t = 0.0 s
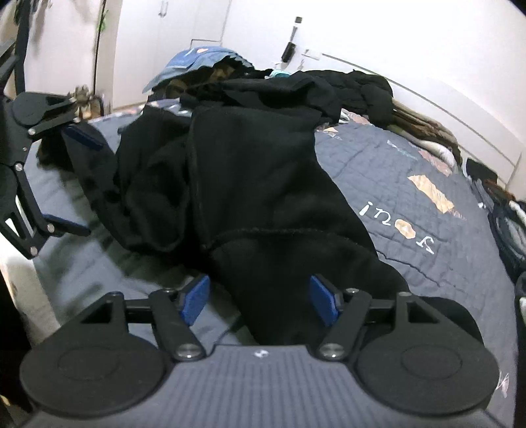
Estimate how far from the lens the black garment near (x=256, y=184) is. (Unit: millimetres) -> 245
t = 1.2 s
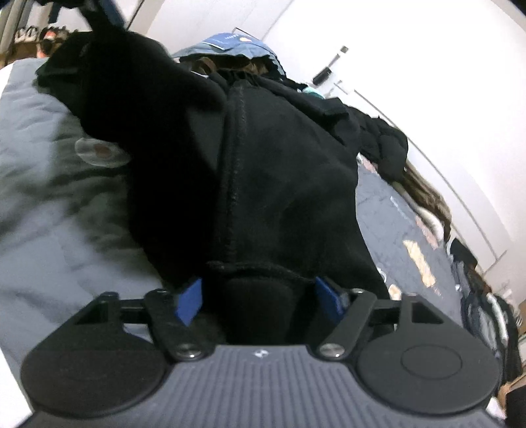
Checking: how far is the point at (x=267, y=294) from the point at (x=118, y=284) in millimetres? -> 129
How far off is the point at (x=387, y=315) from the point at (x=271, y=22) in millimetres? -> 2636
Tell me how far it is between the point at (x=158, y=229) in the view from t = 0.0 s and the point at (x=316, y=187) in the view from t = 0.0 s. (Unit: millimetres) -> 179
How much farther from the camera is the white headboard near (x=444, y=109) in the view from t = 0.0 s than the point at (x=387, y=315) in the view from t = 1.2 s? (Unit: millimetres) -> 1117
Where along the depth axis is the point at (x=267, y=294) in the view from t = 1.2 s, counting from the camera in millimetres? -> 129
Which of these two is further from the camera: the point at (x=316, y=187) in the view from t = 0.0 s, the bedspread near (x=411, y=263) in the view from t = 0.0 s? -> bedspread near (x=411, y=263) in the view from t = 0.0 s
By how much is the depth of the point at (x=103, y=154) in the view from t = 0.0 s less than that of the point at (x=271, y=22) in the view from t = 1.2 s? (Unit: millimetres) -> 1511
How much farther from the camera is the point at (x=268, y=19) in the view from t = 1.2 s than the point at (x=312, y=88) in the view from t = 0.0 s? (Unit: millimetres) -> 1001
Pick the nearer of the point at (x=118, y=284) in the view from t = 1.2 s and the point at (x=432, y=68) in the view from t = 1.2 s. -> point at (x=118, y=284) in the view from t = 1.2 s
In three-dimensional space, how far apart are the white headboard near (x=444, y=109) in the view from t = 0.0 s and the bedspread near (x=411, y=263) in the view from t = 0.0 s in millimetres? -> 1534
